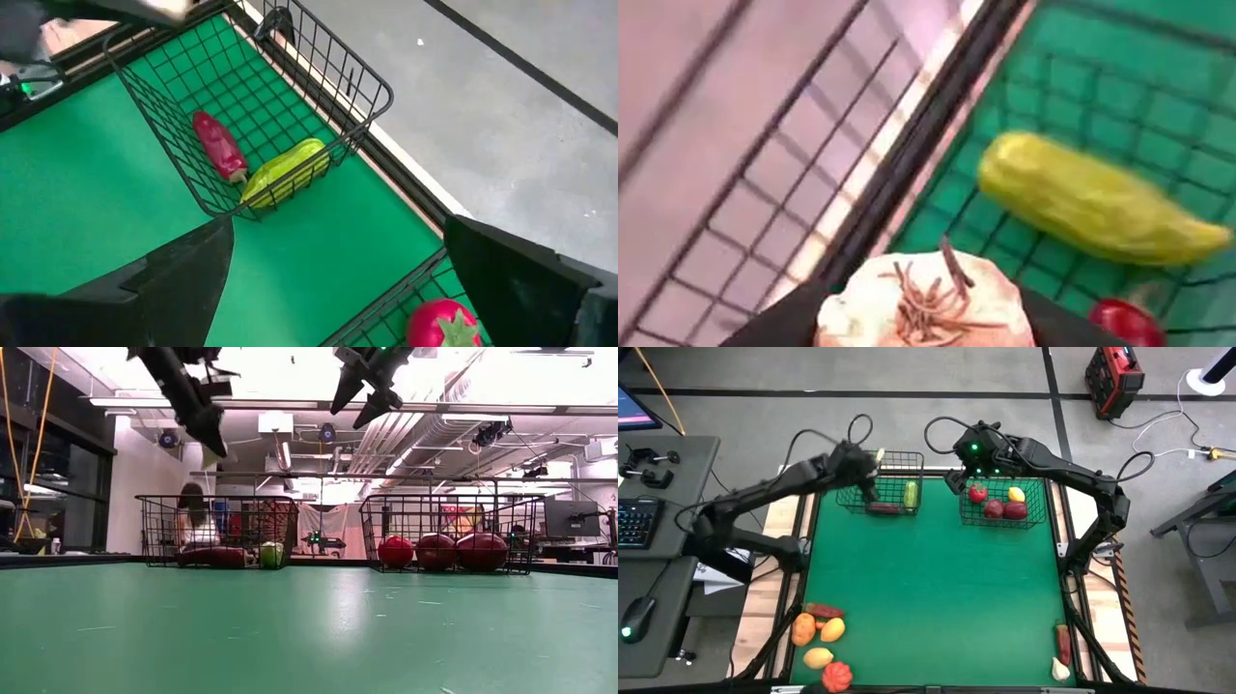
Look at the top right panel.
State the up/down offset of the root tuft at column 926, row 308 from the gripper's pointing line in the gripper's frame. Roughly is fine.
Answer: Up: 13 mm
